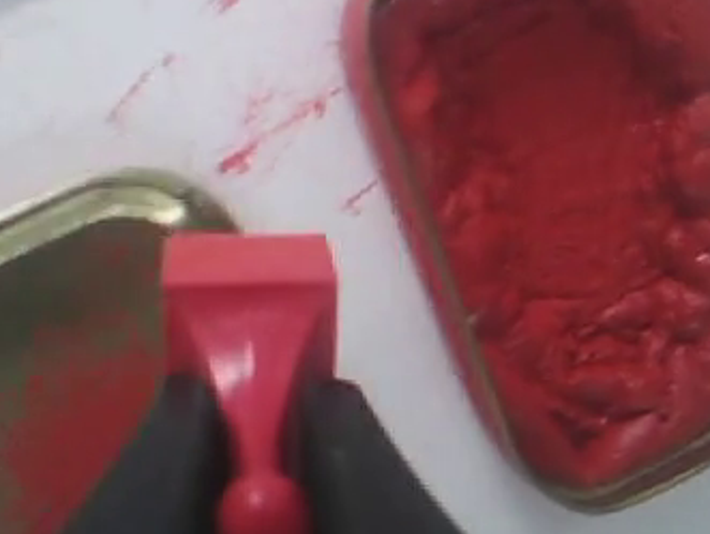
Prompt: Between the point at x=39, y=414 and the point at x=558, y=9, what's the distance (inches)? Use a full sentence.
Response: The actual distance between the point at x=39, y=414 and the point at x=558, y=9 is close to 5.5 in.

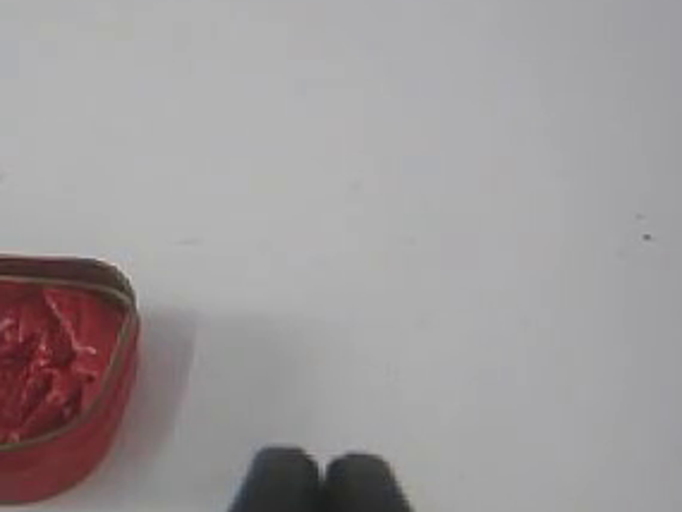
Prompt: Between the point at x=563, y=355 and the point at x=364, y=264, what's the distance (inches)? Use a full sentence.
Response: The actual distance between the point at x=563, y=355 and the point at x=364, y=264 is close to 3.0 in.

